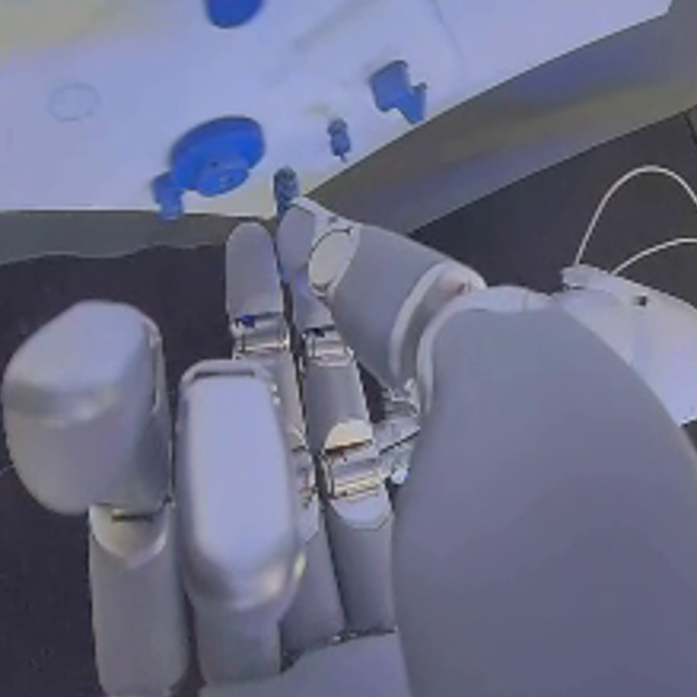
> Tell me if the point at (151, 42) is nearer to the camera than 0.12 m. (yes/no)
No
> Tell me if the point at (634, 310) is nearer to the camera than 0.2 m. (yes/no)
No
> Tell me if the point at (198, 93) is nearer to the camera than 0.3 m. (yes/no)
Yes
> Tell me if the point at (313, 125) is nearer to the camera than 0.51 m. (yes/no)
Yes
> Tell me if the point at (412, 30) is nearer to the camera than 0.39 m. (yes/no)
Yes
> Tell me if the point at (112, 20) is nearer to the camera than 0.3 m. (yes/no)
Yes
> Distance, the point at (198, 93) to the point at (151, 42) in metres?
Approximately 0.049 m
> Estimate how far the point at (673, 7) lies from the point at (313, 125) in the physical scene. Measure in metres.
Approximately 0.284 m
